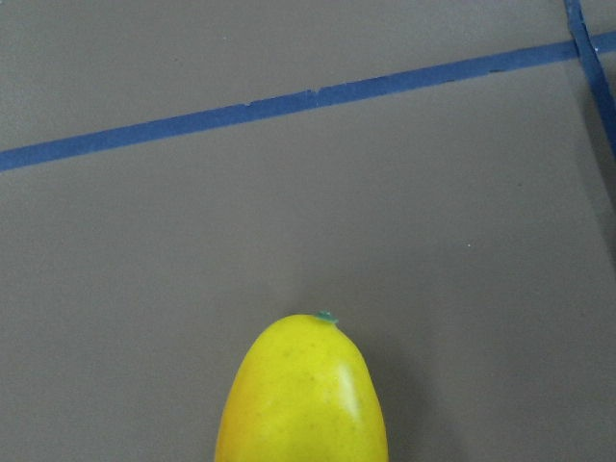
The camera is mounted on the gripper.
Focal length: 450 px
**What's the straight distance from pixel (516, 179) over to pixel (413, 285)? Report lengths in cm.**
The estimated distance from pixel (413, 285) to pixel (516, 179) is 6.9 cm.

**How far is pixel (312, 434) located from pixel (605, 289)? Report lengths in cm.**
The 3D distance between pixel (312, 434) and pixel (605, 289) comes to 14.9 cm.

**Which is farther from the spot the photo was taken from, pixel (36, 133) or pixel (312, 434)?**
Seen from the camera, of pixel (36, 133) and pixel (312, 434) the further one is pixel (36, 133).

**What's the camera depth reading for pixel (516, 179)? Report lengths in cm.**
Pixel (516, 179) is at a depth of 20.6 cm.

